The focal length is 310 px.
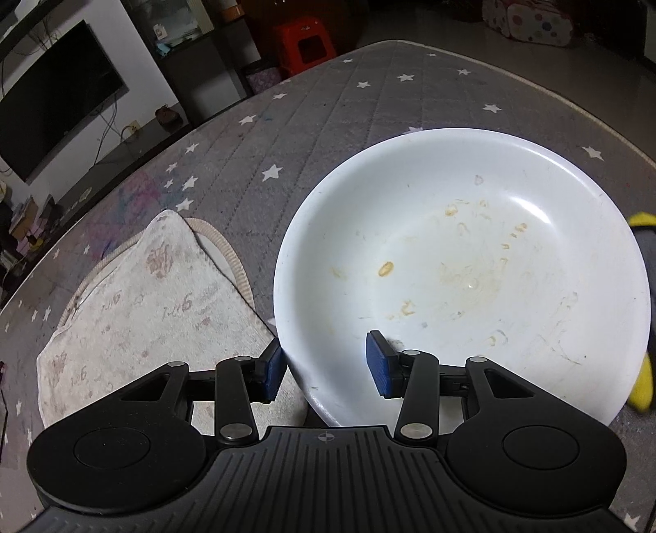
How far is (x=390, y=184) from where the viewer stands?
210 millimetres

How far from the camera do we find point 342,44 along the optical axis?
78.10 inches

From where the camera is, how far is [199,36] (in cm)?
125.8

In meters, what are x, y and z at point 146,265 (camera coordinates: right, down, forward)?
(-0.187, -0.004, 0.279)

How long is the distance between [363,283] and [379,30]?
135.30 inches

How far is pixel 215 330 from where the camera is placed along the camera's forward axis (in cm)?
21.4

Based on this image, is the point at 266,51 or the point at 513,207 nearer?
the point at 513,207

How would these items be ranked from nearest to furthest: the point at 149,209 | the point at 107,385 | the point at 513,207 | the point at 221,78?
the point at 513,207 < the point at 107,385 < the point at 149,209 < the point at 221,78

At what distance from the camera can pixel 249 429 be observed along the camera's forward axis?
6.3cm

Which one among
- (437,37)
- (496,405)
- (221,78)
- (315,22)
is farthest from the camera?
(437,37)

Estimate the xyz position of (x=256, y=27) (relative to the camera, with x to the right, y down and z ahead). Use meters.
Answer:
(-0.475, -1.633, 1.556)

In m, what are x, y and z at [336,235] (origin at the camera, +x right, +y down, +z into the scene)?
(0.007, -0.021, 0.196)

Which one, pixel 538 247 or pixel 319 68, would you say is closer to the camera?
pixel 538 247

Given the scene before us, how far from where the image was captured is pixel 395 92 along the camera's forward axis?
333mm

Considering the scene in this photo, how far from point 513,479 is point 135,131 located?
7.884 ft

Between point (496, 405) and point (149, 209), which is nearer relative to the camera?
point (496, 405)

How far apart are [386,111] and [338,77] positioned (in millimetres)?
149

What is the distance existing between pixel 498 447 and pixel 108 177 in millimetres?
1945

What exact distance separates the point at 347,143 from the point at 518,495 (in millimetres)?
307

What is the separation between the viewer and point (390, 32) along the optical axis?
2400 millimetres

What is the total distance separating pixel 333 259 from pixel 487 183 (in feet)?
0.429

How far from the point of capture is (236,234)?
0.262 meters

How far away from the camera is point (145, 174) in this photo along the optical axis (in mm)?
399
